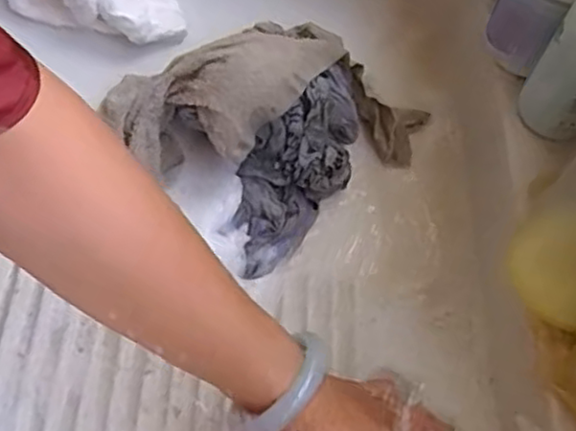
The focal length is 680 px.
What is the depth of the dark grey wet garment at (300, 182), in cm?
59.1
